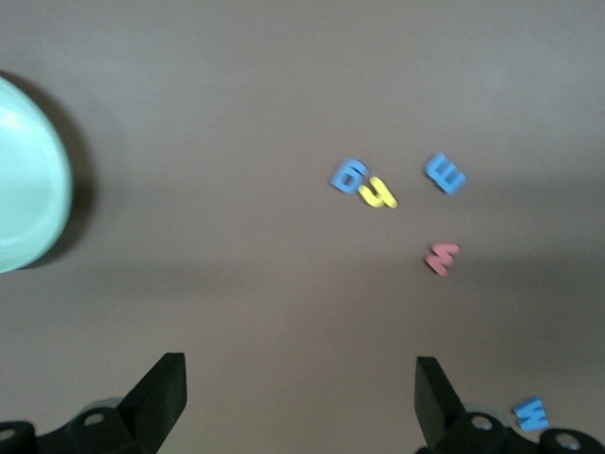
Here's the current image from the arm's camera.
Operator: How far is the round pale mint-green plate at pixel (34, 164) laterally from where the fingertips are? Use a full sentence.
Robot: Lining my fingers up with the round pale mint-green plate at pixel (34, 164) takes a sideways move of 272 mm to the left.
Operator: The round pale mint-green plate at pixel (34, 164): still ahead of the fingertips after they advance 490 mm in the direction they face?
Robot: No.
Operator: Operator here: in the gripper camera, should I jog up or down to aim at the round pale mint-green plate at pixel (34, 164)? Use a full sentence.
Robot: To point right at the round pale mint-green plate at pixel (34, 164), the image-frame shift for the gripper is up.
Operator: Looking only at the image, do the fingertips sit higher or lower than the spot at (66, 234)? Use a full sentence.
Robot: The fingertips are lower in the image.
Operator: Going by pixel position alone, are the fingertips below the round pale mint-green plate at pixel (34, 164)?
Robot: Yes.
